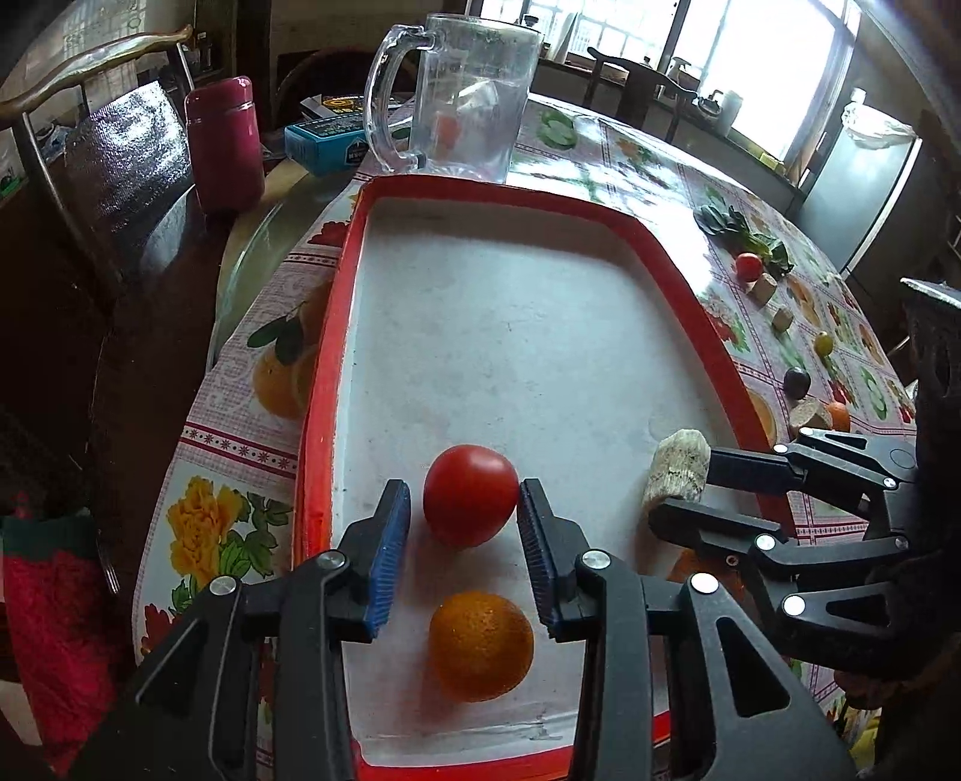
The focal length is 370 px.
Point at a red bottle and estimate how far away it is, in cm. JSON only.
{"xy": [211, 125], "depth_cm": 19.5}
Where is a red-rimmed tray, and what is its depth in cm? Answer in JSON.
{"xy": [532, 326], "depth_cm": 19.1}
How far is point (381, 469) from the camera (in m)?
0.136
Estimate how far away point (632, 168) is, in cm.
35.2
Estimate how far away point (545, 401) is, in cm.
16.6
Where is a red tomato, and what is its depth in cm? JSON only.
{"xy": [472, 486], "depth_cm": 11.0}
